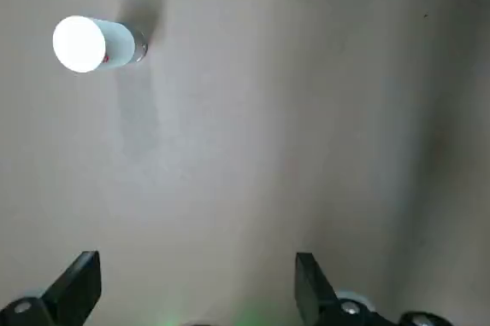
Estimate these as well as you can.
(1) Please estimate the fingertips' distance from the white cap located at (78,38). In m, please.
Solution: 0.301
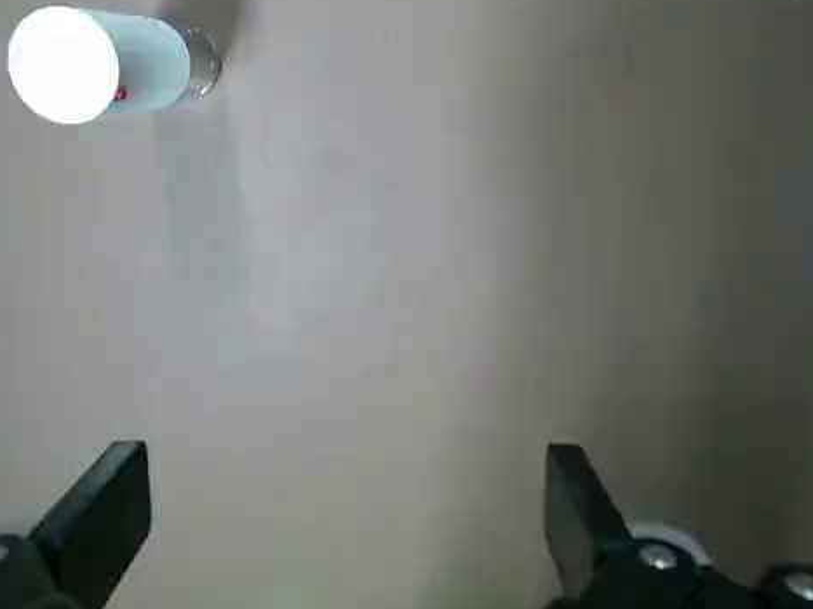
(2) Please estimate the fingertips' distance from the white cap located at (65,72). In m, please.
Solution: 0.283
